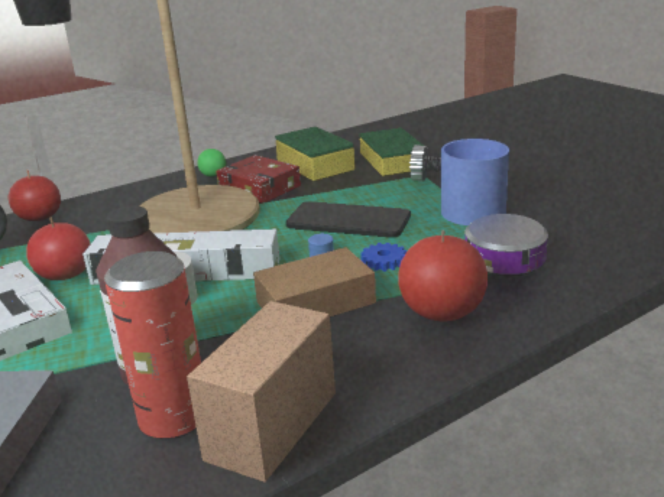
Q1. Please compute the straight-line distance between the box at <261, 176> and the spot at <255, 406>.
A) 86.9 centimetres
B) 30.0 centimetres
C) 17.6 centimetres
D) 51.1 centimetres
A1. D

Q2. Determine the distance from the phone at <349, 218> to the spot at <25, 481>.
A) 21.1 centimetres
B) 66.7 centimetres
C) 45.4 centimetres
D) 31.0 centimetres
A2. C

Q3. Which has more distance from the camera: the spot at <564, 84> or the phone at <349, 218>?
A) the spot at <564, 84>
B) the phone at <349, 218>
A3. A

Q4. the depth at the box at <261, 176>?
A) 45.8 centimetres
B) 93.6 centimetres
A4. B

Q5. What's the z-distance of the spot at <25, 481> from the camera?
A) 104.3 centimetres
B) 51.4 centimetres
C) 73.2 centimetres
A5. B

